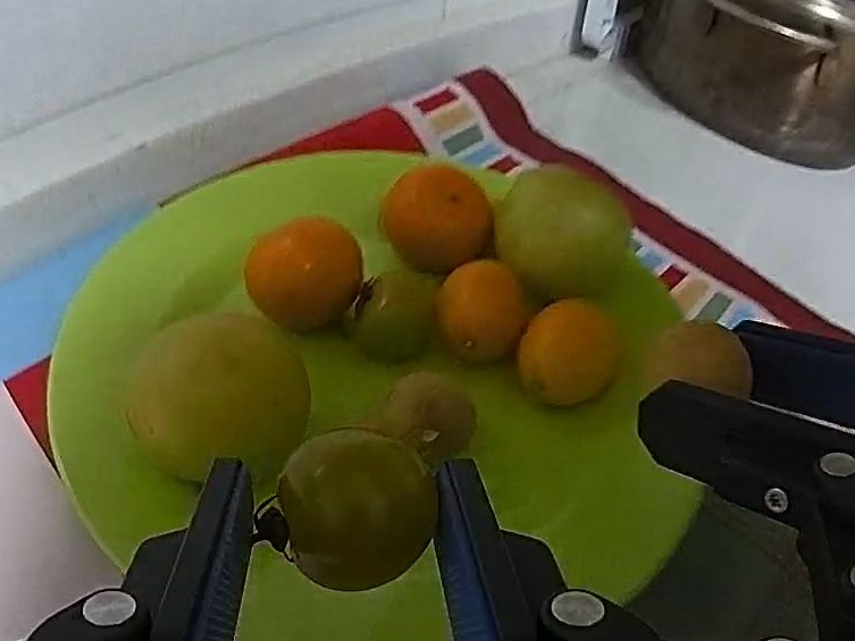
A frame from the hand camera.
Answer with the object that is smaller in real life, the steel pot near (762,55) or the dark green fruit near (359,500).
The dark green fruit.
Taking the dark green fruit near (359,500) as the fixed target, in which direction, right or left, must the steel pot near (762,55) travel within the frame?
Left.
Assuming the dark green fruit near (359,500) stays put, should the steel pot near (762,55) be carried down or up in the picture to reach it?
Down.
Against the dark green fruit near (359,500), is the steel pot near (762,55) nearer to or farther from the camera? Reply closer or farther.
Farther.
